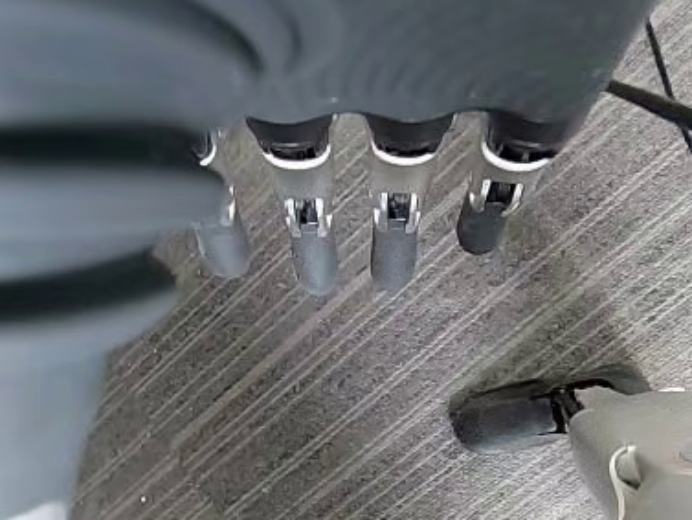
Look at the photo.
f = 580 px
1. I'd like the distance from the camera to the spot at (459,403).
595 millimetres
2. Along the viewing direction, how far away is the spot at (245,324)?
654 millimetres
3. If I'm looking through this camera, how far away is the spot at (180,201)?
65 millimetres
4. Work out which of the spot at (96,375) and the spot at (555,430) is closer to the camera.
the spot at (96,375)
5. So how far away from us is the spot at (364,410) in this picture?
616 millimetres
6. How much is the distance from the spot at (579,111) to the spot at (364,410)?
544 millimetres
